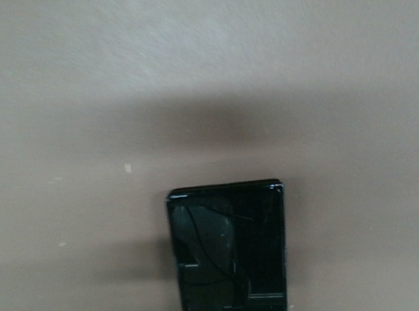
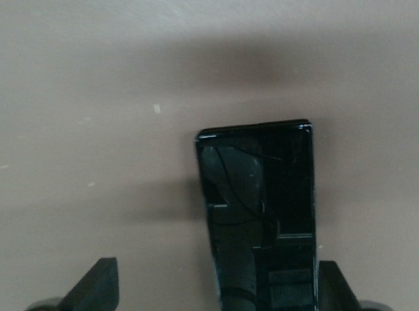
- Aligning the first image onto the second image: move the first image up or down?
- up
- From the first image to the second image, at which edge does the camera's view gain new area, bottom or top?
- bottom
